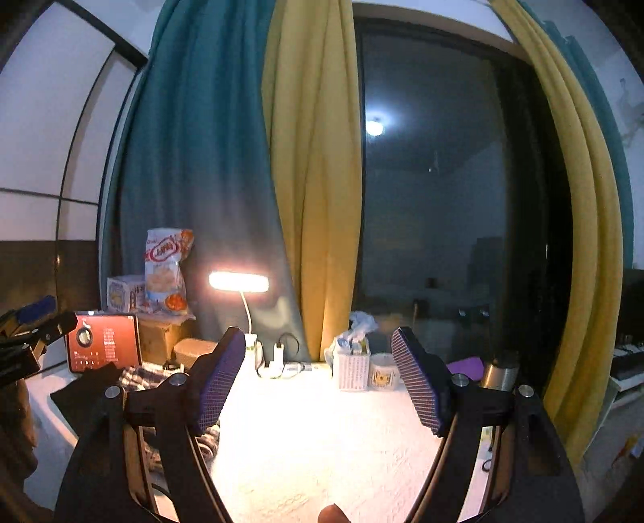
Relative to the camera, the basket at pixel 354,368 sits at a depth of sixty centimetres.
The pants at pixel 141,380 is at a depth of forty-one centimetres.
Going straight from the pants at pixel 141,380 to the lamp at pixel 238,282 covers thirty-six centimetres.
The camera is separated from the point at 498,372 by thirty-eight centimetres.
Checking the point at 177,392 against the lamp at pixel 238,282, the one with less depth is the point at 177,392.
